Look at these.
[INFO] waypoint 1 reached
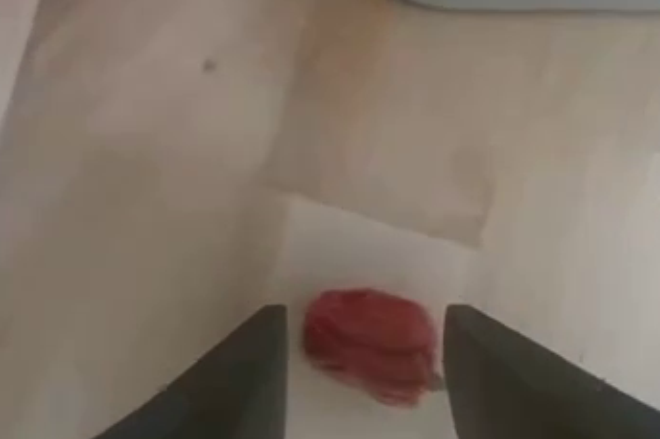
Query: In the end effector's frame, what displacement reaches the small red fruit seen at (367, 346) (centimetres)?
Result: 0.1 cm to the left, 0.9 cm down and 0.7 cm forward
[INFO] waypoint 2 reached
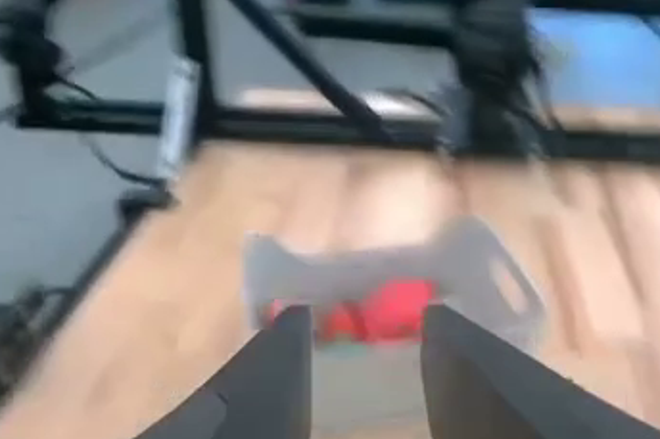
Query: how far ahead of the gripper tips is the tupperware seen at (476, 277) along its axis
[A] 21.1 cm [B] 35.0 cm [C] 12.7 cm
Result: [B] 35.0 cm
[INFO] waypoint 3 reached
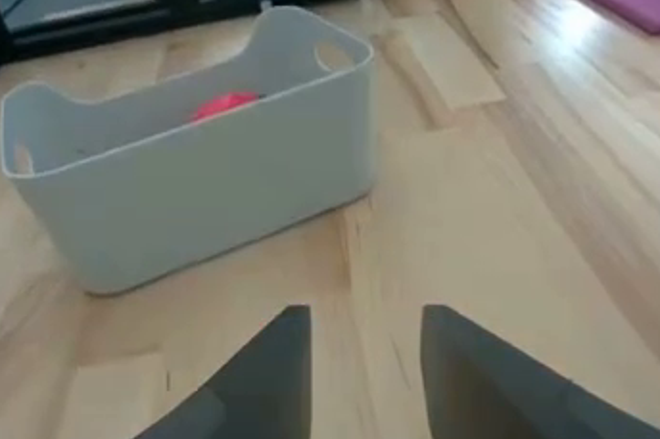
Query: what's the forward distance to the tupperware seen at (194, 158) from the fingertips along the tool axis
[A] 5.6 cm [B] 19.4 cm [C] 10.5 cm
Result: [B] 19.4 cm
